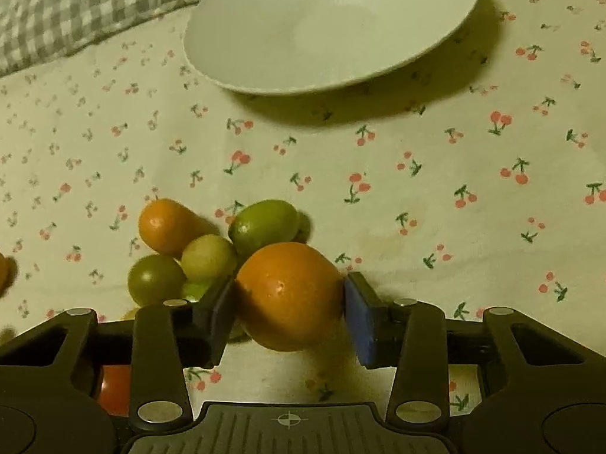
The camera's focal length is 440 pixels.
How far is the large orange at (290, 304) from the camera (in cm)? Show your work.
Actual span: about 3.3 cm
Opposite edges: (287, 243), (293, 350)
Span in pixels = sqrt((293 - 287)^2 + (350 - 243)^2) = 107 px
Distance from the camera = focal length * actual span / span in pixels = 440 * 3.3 / 107 = 13.6 cm
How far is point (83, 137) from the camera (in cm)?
34.0
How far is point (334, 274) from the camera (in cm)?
13.3
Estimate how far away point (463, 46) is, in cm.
26.2
